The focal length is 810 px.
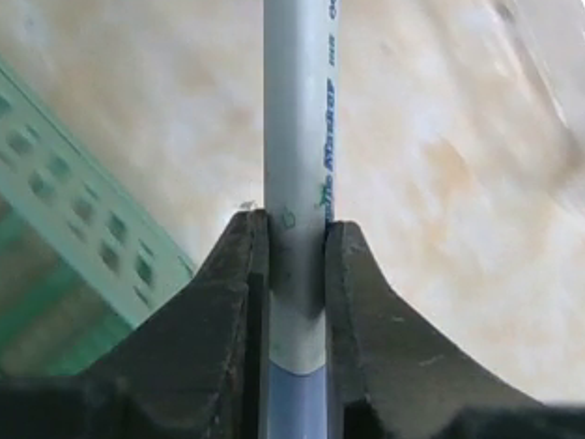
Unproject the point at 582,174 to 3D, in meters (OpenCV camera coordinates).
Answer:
(0.106, -0.017, 0.293)

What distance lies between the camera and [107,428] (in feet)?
0.129

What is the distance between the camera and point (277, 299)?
14.3cm

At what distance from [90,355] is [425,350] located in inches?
8.32

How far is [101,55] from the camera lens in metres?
0.258

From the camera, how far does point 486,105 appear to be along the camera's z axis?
281 millimetres

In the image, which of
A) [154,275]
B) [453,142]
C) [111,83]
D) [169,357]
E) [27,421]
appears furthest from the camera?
[453,142]

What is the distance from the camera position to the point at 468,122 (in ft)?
0.925

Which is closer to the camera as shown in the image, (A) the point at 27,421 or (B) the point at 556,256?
(A) the point at 27,421

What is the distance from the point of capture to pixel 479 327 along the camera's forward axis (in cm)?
30.2

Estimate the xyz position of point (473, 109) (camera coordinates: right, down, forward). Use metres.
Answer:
(0.064, -0.039, 0.281)

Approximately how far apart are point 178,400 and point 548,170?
24.4cm

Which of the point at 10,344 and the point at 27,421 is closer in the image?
the point at 27,421

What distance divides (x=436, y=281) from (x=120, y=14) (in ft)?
0.473

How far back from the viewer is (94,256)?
0.193 metres

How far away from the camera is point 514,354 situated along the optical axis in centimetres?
30.7

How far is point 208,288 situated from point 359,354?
0.027m

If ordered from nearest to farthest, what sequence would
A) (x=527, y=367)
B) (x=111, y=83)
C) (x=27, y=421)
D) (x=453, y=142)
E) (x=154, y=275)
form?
(x=27, y=421)
(x=154, y=275)
(x=111, y=83)
(x=453, y=142)
(x=527, y=367)

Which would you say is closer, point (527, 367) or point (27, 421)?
point (27, 421)

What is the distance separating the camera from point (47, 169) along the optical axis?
0.214 meters

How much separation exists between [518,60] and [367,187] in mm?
69

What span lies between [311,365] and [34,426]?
0.116m

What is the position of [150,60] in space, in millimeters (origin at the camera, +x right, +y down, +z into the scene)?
(-46, -52, 261)
